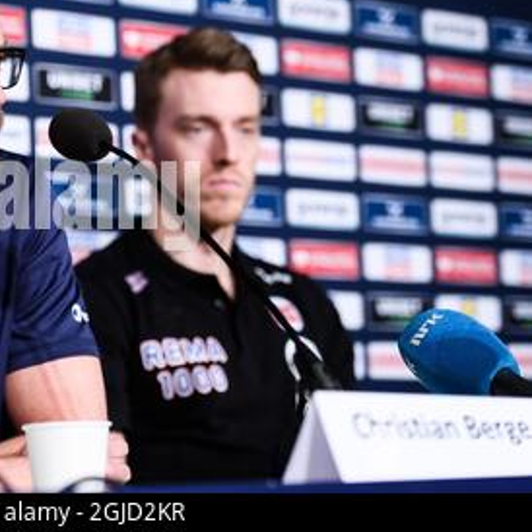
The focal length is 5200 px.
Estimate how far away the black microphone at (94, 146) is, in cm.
366.4
